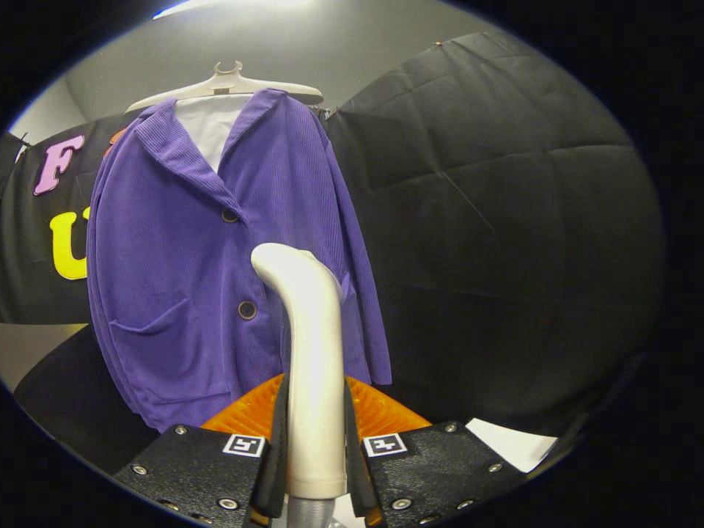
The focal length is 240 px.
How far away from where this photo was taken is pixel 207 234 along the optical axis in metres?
0.234

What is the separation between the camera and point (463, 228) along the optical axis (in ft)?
1.925

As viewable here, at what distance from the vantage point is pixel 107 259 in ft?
0.555

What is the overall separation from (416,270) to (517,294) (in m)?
0.331

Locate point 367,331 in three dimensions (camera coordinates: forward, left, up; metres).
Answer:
(0.344, -0.025, -0.113)

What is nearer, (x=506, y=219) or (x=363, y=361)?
(x=363, y=361)

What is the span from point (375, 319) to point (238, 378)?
8.33 inches

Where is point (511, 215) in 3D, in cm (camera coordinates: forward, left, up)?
(47.2, -38.7, 13.5)

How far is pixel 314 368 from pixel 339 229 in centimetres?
24.1

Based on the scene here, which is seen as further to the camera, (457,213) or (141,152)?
(457,213)

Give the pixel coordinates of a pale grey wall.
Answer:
(146, 66)

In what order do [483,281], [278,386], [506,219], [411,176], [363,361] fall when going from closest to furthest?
[278,386]
[363,361]
[506,219]
[483,281]
[411,176]

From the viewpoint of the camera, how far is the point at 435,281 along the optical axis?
0.675m

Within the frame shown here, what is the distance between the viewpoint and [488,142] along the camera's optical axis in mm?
470

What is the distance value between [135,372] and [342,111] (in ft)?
4.310

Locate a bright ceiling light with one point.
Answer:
(226, 6)

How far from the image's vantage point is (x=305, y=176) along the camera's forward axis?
297 millimetres

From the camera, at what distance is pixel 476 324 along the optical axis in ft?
1.863

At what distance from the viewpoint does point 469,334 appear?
1.910ft
